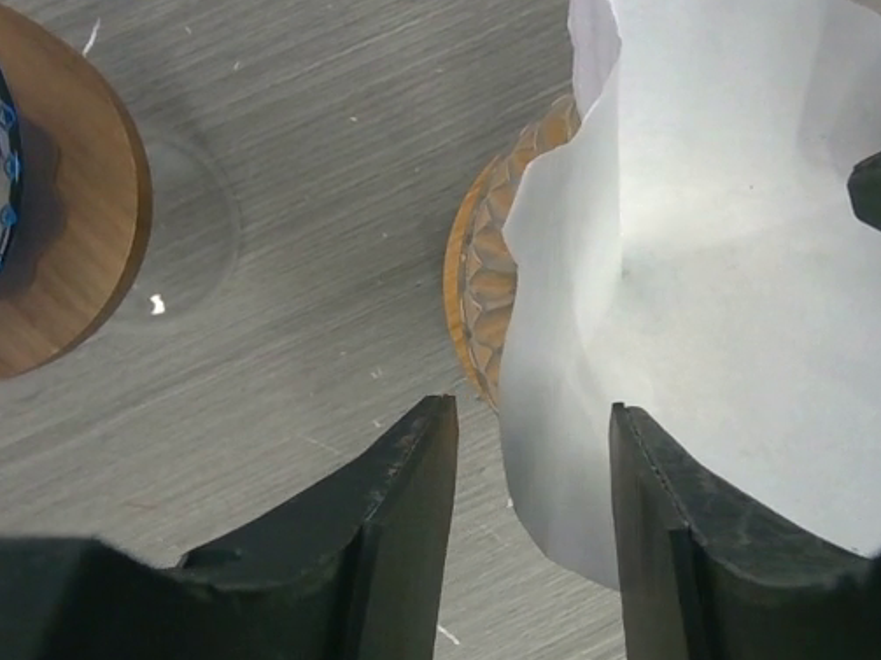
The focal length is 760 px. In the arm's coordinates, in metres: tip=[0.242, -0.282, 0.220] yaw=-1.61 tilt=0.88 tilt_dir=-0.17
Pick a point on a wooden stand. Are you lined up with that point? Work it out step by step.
Wooden stand: at (77, 249)
Where the gripper would land if lowered straight down: (526, 419)
Error right in the picture ~ -0.107 m
Error up in the picture ~ 0.037 m
Picture right, in the arm's axes = (cos(yaw), sin(yaw)) = (cos(-1.61), sin(-1.61)) = (-0.039, -0.999)
Picture up, in the arm's axes = (-sin(yaw), cos(yaw)) = (0.999, -0.039)
Move = error right * picture right + error up * picture up = -0.107 * (-0.039, -0.999) + 0.037 * (0.999, -0.039) = (0.041, 0.105) m
Target = tip + move = (0.242, -0.282) + (0.041, 0.105) = (0.283, -0.177) m
Length of the move = sqrt(0.041**2 + 0.105**2) = 0.113 m
Lined up (within 0.02 m)? 0.113 >= 0.02, so no
